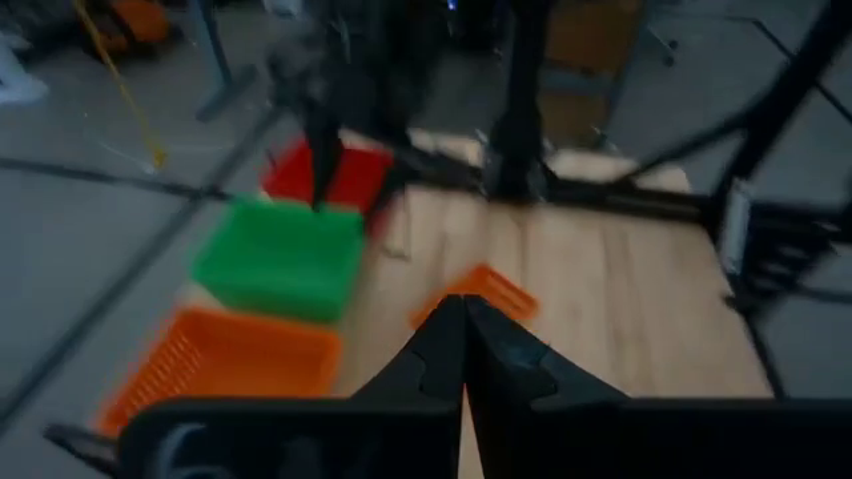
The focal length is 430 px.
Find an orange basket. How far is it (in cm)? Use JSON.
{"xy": [229, 353], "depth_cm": 41.2}
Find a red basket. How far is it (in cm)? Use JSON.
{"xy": [365, 164], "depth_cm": 60.3}
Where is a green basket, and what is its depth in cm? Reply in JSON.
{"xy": [280, 260], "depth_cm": 50.1}
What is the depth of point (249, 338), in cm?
39.6
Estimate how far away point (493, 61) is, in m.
3.26
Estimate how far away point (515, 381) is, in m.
0.07
